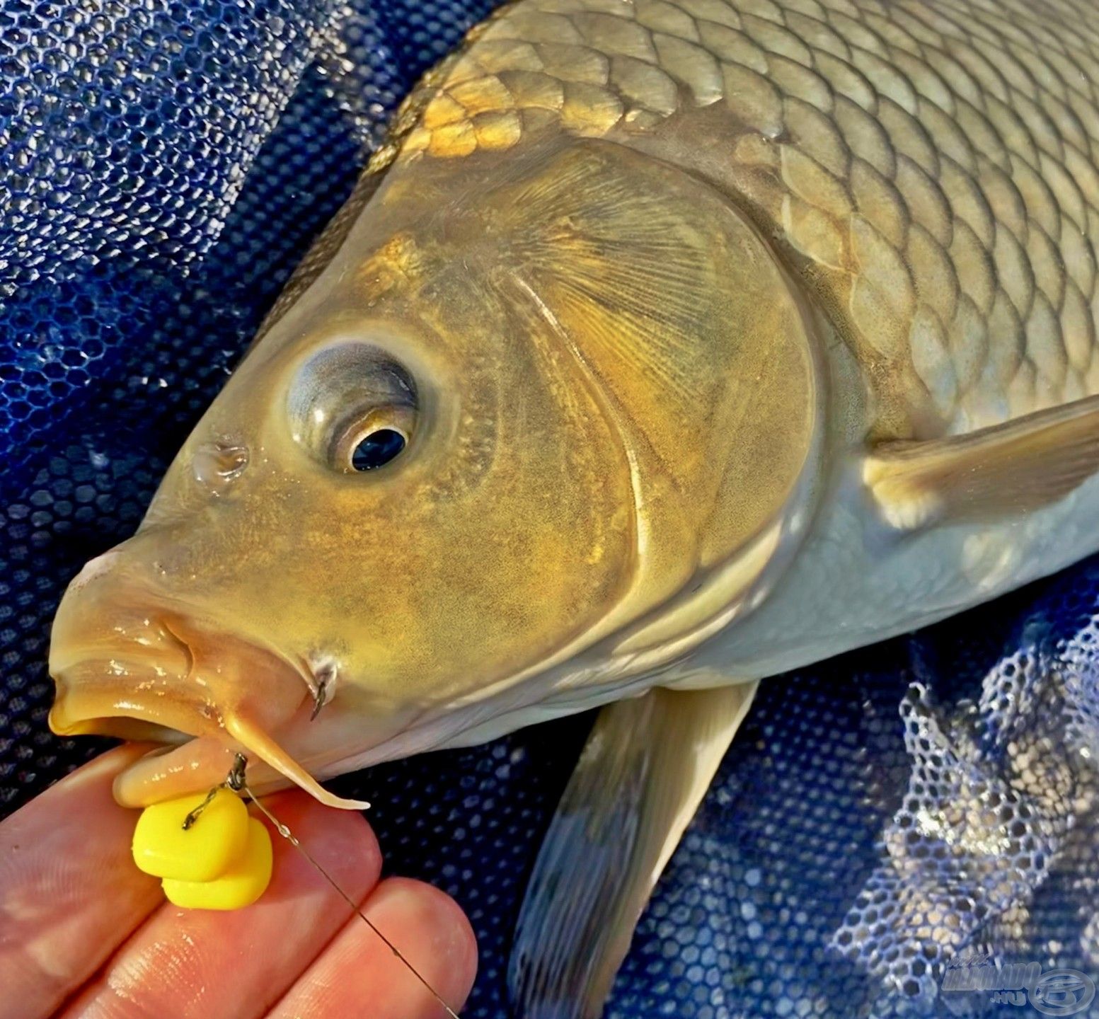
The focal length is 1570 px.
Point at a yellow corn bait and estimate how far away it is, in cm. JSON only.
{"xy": [204, 851], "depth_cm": 17.4}
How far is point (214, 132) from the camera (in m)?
0.22
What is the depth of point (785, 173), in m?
0.20
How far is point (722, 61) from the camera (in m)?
0.21
